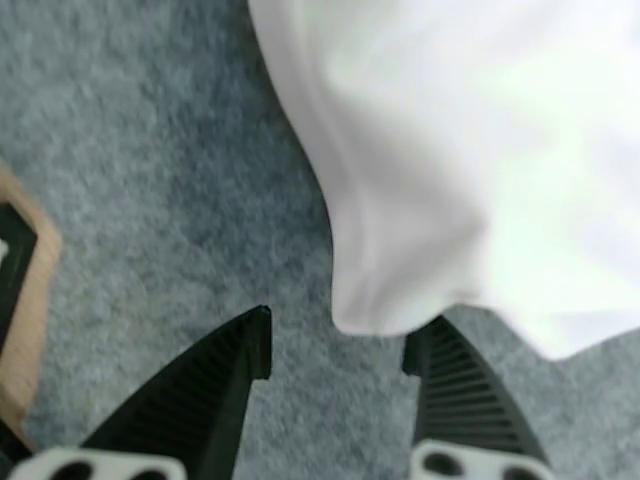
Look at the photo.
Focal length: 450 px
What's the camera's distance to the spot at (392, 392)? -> It's 142 mm away.
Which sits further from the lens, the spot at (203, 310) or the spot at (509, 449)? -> I think the spot at (203, 310).
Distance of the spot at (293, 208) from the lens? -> Around 135 mm.
